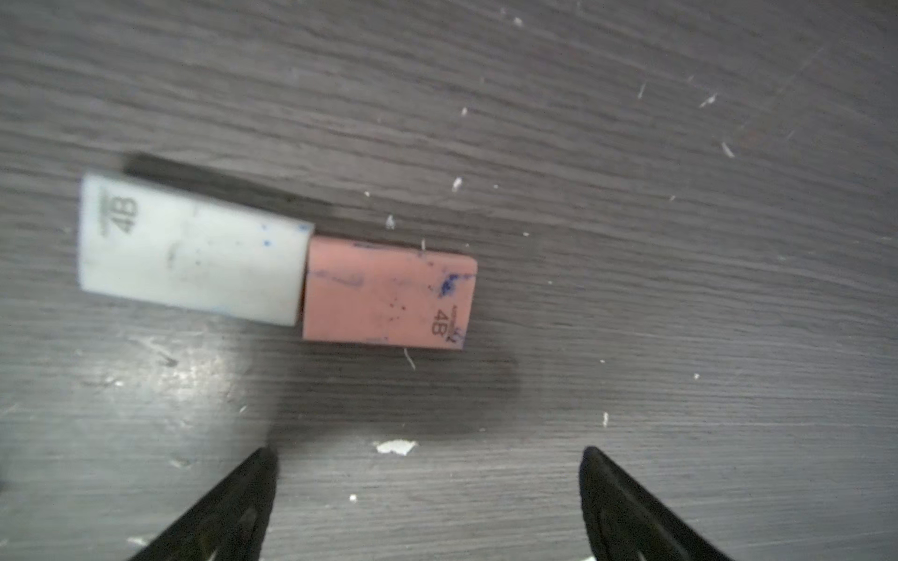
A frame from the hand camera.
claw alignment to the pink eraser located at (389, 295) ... left by 0.5 inches / up by 1.9 inches
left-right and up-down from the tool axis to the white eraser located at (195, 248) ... left by 2.2 inches / up by 2.4 inches
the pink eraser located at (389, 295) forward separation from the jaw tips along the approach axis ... 0.4 inches
